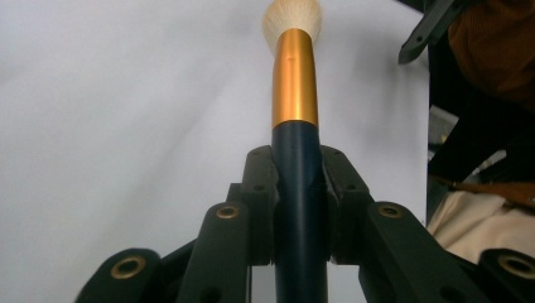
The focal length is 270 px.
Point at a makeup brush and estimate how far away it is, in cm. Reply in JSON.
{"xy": [292, 17], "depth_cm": 10.5}
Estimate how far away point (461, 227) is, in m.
0.279
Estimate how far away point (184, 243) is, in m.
0.145
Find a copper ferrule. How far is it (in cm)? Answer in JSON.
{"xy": [294, 71], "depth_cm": 9.4}
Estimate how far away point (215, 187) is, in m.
0.169
